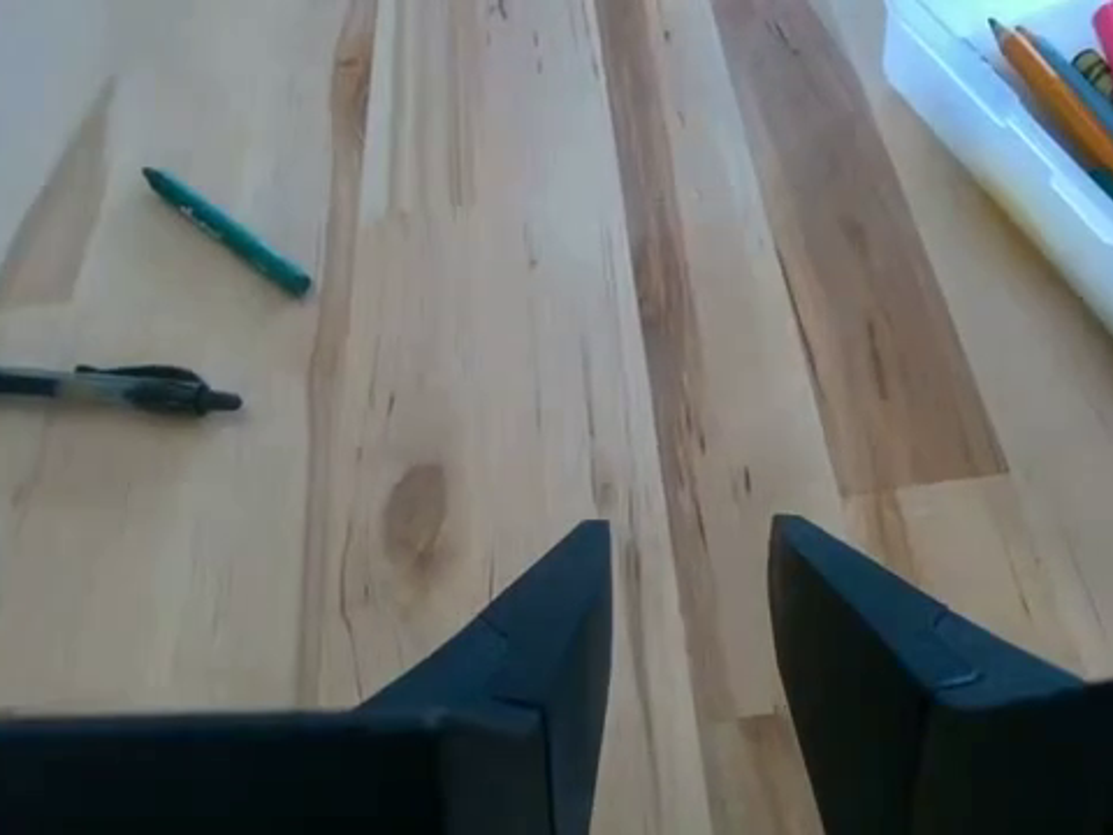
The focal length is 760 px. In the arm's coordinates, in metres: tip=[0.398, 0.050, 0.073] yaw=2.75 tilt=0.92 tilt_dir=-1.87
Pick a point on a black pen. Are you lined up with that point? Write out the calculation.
Black pen: pixel (47, 381)
Going straight down, the gripper lands at: (698, 675)
Gap right in the picture ≈ -0.187 m
Gap up in the picture ≈ 0.084 m
Picture right, in the arm's axes = (cos(yaw), sin(yaw)) = (cos(2.75), sin(2.75)) = (-0.924, 0.382)
Picture up, in the arm's axes = (-sin(yaw), cos(yaw)) = (-0.382, -0.924)
Move = gap right × picture right + gap up × picture up = -0.187 × (-0.924, 0.382) + 0.084 × (-0.382, -0.924) = (0.141, -0.149) m
New position = tip + move = (0.398, 0.050) + (0.141, -0.149) = (0.539, -0.099) m
Length of the move = √(0.141² + (-0.149)²) = 0.205 m
Lined up (within 0.02 m)? 0.205 ≥ 0.02, so no
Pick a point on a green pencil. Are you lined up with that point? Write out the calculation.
Green pencil: pixel (226, 233)
Going straight down, the gripper lands at: (698, 675)
Gap right in the picture ≈ -0.145 m
Gap up in the picture ≈ 0.138 m
Picture right, in the arm's axes = (cos(yaw), sin(yaw)) = (cos(2.75), sin(2.75)) = (-0.924, 0.382)
Picture up, in the arm's axes = (-sin(yaw), cos(yaw)) = (-0.382, -0.924)
Move = gap right × picture right + gap up × picture up = -0.145 × (-0.924, 0.382) + 0.138 × (-0.382, -0.924) = (0.081, -0.183) m
New position = tip + move = (0.398, 0.050) + (0.081, -0.183) = (0.479, -0.133) m
Length of the move = √(0.081² + (-0.183)²) = 0.200 m
Lined up (within 0.02 m)? 0.200 ≥ 0.02, so no
